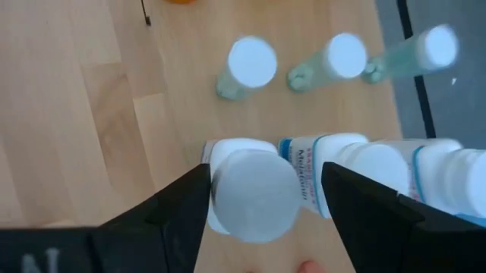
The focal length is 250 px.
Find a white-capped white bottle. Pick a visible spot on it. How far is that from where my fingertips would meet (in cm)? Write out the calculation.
Where the fingertips would meet: pixel (267, 178), depth ~ 10.9 cm
White-capped white bottle: pixel (254, 192), depth ~ 9.2 cm
Ahead = object depth - fingertip depth = 9.2 - 10.9 = -1.7 cm
Right of the fingertips ~ -0.6 cm
Down from the fingertips ~ 0.2 cm
Straight-line distance = sqrt(ahead**2 + right**2 + down**2) = sqrt((-1.7)**2 + (-0.6)**2 + 0.2**2) = 1.8 cm
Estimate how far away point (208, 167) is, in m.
0.104
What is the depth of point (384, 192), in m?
0.077
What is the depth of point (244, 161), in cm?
9.4
